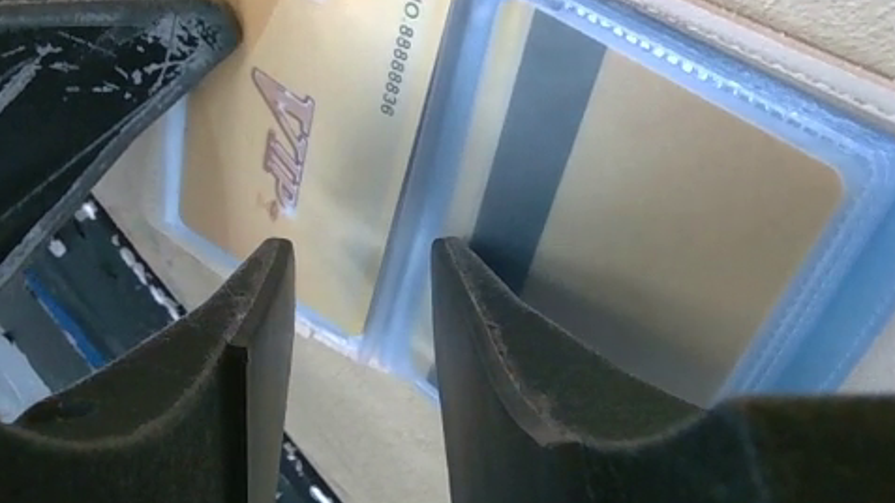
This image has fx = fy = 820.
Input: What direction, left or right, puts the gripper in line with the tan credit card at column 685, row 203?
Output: right
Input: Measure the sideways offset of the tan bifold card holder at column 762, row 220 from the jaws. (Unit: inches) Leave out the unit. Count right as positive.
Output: 2.3
